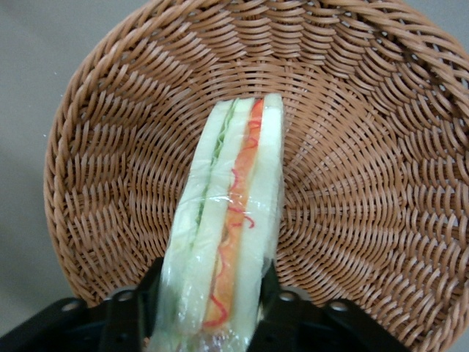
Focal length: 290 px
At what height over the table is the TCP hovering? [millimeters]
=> ~80 mm
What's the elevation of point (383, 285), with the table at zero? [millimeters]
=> ~16 mm
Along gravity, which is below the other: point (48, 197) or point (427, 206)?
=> point (427, 206)
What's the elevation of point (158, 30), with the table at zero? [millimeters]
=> ~50 mm
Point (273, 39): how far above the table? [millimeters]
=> ~25 mm
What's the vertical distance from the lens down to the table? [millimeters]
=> ~224 mm
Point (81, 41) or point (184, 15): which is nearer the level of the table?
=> point (81, 41)
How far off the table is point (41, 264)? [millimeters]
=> ~0 mm
